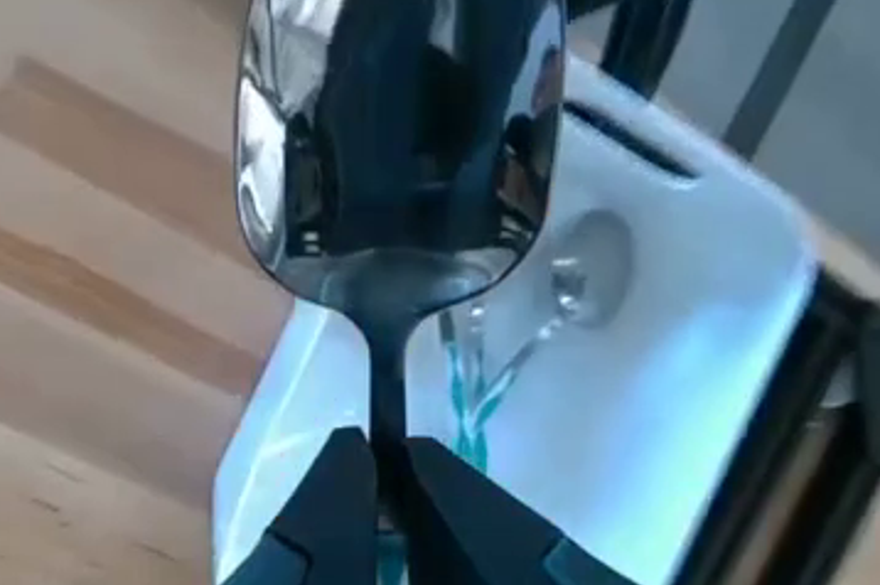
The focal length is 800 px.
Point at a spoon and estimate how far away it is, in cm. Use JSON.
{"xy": [404, 33], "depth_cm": 9.2}
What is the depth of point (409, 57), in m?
0.092
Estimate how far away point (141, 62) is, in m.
0.279
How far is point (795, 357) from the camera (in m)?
0.355
